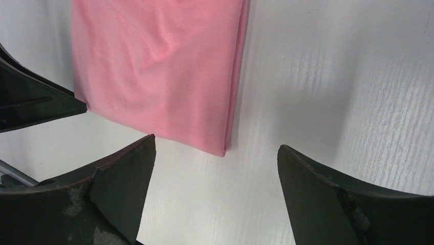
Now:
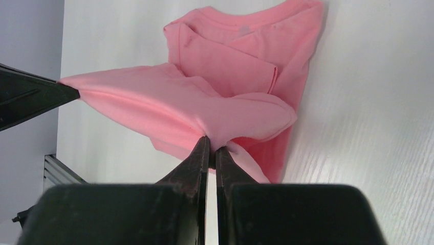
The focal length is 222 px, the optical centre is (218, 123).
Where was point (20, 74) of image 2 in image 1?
moved
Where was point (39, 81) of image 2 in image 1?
moved
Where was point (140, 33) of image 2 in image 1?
out of view
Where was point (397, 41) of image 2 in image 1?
out of view
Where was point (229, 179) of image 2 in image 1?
on the gripper
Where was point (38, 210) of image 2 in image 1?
on the gripper
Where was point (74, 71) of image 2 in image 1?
out of view
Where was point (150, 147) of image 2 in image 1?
hidden
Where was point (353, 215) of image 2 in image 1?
on the gripper
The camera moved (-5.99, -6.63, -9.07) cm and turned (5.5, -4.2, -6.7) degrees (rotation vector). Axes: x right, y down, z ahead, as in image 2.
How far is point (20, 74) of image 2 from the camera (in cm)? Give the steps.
Same point in image 1: it moved, so can't triangulate
Depth ≈ 23.1 cm
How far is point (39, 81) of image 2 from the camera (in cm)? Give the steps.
Same point in image 1: it moved, so can't triangulate
Depth ≈ 24.0 cm
